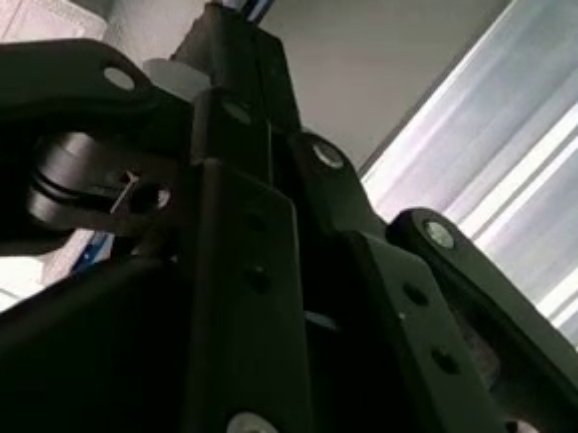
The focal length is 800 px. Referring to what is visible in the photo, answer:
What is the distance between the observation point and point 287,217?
0.336ft

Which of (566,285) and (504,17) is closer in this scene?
(504,17)

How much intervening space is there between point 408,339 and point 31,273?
0.147m

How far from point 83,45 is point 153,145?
0.062ft

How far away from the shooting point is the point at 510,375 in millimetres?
113

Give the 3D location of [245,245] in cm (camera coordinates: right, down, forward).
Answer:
(-0.5, 0.3, 9.3)

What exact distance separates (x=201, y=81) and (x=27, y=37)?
0.159ft

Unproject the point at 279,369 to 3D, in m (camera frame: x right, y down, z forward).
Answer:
(-0.001, 0.015, 0.080)

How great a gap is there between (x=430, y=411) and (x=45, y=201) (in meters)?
0.058

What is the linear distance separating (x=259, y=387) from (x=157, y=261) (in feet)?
0.073

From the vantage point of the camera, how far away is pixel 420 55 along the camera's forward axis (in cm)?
18.6

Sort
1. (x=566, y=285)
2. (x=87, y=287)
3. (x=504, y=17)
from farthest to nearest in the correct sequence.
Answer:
(x=566, y=285) > (x=504, y=17) > (x=87, y=287)

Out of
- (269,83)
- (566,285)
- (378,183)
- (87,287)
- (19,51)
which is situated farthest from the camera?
(566,285)

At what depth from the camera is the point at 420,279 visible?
0.342 feet

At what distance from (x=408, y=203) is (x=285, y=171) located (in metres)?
0.098

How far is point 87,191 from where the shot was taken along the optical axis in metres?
0.111

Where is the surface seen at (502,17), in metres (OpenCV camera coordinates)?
(0.049, -0.046, 0.186)

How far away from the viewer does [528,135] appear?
0.208 meters

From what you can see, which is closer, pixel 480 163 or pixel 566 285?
pixel 480 163

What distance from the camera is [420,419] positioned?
0.082 metres

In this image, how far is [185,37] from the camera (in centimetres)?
15.8

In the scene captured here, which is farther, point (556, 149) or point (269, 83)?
point (556, 149)

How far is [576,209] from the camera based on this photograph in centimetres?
22.5
